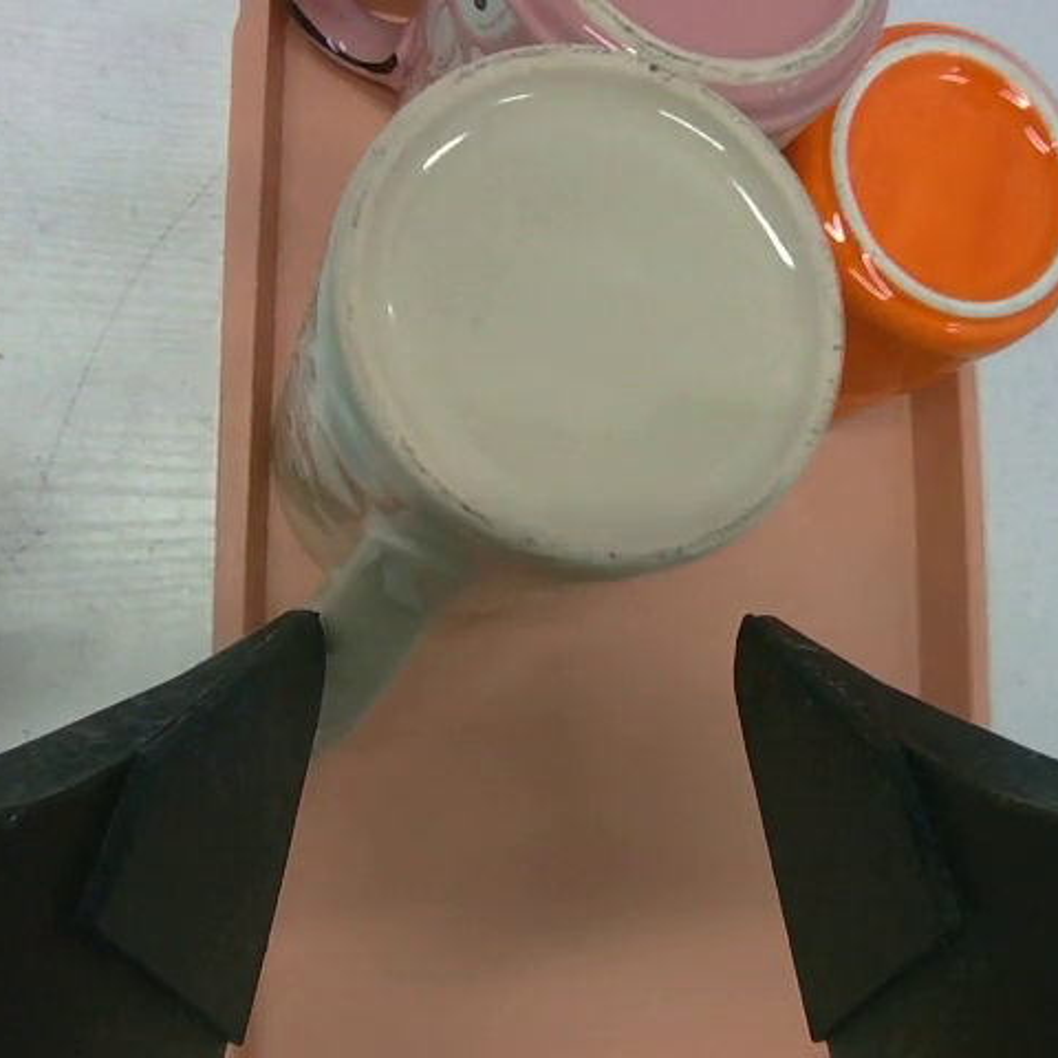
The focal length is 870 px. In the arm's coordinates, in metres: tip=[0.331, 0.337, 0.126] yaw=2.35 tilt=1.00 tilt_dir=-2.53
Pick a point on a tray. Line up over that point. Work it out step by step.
Tray: pixel (530, 876)
Where the gripper would land: (445, 629)
Gap right in the picture ≈ 0.027 m
Gap up in the picture ≈ -0.071 m
Picture right, in the arm's axes = (cos(yaw), sin(yaw)) = (cos(2.35), sin(2.35)) = (-0.703, 0.711)
Picture up, in the arm's axes = (-sin(yaw), cos(yaw)) = (-0.711, -0.703)
Move = gap right × picture right + gap up × picture up = 0.027 × (-0.703, 0.711) + (-0.071) × (-0.711, -0.703) = (0.031, 0.069) m
New position = tip + move = (0.331, 0.337) + (0.031, 0.069) = (0.362, 0.406) m
Length of the move = √(0.031² + 0.069²) = 0.076 m
Lined up before moving (within 0.02 m)? 0.076 ≥ 0.02, so no
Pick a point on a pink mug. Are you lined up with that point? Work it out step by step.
Pink mug: pixel (783, 56)
Where the gripper would land: (445, 629)
Gap right in the picture ≈ 0.042 m
Gap up in the picture ≈ 0.103 m
Picture right, in the arm's axes = (cos(yaw), sin(yaw)) = (cos(2.35), sin(2.35)) = (-0.703, 0.711)
Picture up, in the arm's axes = (-sin(yaw), cos(yaw)) = (-0.711, -0.703)
Move = gap right × picture right + gap up × picture up = 0.042 × (-0.703, 0.711) + 0.103 × (-0.711, -0.703) = (-0.103, -0.043) m
New position = tip + move = (0.331, 0.337) + (-0.103, -0.043) = (0.228, 0.294) m
Length of the move = √((-0.103)² + (-0.043)²) = 0.112 m
Lined up (within 0.02 m)? 0.112 ≥ 0.02, so no
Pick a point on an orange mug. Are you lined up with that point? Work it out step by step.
Orange mug: pixel (944, 177)
Where the gripper would land: (445, 629)
Gap right in the picture ≈ 0.104 m
Gap up in the picture ≈ 0.107 m
Picture right, in the arm's axes = (cos(yaw), sin(yaw)) = (cos(2.35), sin(2.35)) = (-0.703, 0.711)
Picture up, in the arm's axes = (-sin(yaw), cos(yaw)) = (-0.711, -0.703)
Move = gap right × picture right + gap up × picture up = 0.104 × (-0.703, 0.711) + 0.107 × (-0.711, -0.703) = (-0.149, -0.001) m
New position = tip + move = (0.331, 0.337) + (-0.149, -0.001) = (0.182, 0.336) m
Length of the move = √((-0.149)² + (-0.001)²) = 0.149 m
Lined up (within 0.02 m)? 0.149 ≥ 0.02, so no
